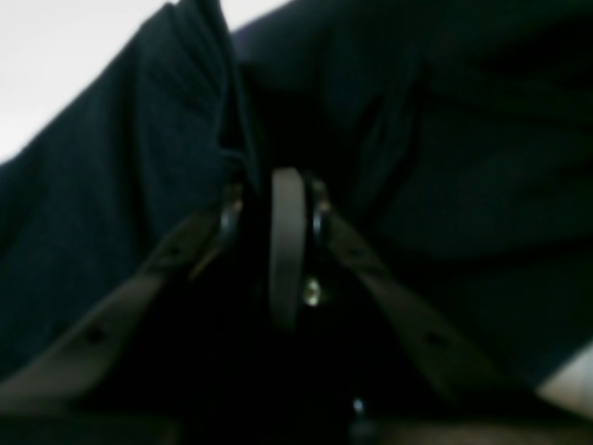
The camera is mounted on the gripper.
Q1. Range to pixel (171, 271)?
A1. 3.1 inches.

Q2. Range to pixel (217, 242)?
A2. 3.5 inches.

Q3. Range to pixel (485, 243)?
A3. 5.6 inches.

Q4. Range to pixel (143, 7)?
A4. 7.0 inches.

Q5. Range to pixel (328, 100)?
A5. 6.1 inches.

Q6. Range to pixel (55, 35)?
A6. 6.6 inches.

